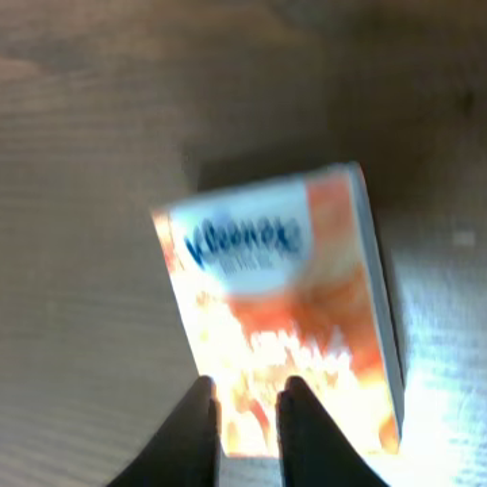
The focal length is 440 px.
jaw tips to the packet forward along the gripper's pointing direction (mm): 23
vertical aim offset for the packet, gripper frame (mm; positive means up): +27
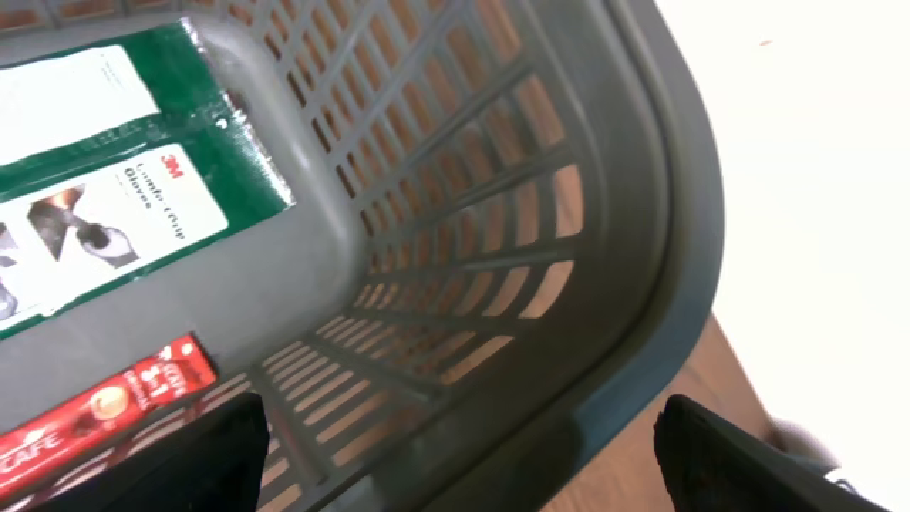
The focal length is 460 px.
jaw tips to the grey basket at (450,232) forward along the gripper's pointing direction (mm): 174
